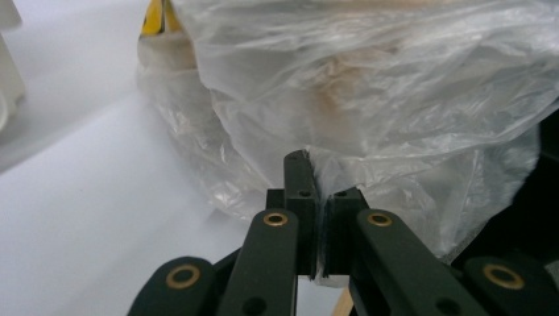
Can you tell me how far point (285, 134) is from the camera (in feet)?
0.402

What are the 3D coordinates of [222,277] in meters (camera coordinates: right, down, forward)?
(-0.013, 0.027, 0.063)

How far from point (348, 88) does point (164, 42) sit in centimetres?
15.2

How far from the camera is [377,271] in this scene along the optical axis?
60 mm

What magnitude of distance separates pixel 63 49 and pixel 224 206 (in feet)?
0.621

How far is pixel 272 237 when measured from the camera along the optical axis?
6.5cm

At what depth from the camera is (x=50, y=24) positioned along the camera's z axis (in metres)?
0.241

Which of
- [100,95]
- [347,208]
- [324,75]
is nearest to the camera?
[347,208]

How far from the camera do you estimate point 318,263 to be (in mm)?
83

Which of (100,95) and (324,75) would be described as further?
(100,95)

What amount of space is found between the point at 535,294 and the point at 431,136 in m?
0.072

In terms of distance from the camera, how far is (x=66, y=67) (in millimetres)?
211

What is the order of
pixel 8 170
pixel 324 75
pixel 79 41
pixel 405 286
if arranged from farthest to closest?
pixel 79 41 → pixel 8 170 → pixel 324 75 → pixel 405 286

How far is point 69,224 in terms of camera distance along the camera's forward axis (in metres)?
0.140

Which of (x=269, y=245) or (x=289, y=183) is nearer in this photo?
(x=269, y=245)

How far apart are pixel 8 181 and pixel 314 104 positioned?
16.2 centimetres

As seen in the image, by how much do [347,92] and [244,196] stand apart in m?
0.086

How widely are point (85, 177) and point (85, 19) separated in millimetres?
180

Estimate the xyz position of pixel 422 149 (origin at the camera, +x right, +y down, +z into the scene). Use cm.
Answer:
(5.6, -0.3, 11.3)

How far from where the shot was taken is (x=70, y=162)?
0.162 metres

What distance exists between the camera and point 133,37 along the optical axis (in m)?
0.252

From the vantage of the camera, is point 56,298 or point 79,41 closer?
point 56,298

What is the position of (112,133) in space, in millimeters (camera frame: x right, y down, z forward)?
(-106, -15, 180)
